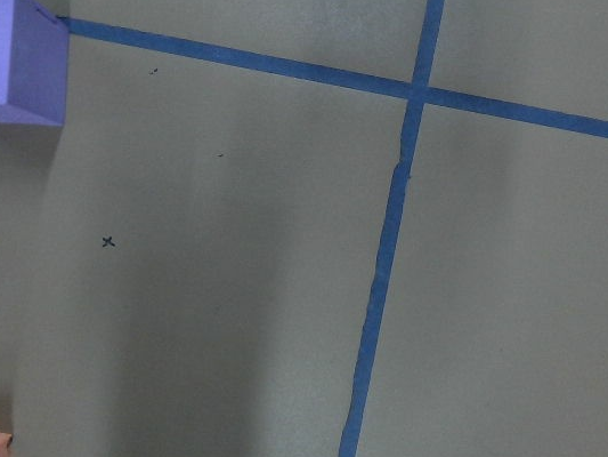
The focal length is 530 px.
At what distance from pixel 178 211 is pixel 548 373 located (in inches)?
9.62

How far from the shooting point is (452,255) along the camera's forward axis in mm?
319

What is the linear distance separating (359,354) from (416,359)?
0.04 m

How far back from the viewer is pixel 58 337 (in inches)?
12.68

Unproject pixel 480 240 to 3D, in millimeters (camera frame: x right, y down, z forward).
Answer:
(107, 7, 319)

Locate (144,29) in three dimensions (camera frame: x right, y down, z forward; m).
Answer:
(-0.097, -0.121, 0.318)

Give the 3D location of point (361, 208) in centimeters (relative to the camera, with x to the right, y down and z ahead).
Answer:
(3.5, -1.2, 31.9)

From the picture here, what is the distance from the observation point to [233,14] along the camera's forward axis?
0.32 m

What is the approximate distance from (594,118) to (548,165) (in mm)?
41

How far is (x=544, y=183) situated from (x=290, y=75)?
16.8 centimetres

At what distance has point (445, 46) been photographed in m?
0.32

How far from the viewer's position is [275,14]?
0.32m

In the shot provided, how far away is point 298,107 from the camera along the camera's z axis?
1.043 feet

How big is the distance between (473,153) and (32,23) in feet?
0.84

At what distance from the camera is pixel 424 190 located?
31.8cm

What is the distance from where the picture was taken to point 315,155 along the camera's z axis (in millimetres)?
318

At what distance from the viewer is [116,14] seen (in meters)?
0.32

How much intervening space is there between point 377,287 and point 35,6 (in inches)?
9.64
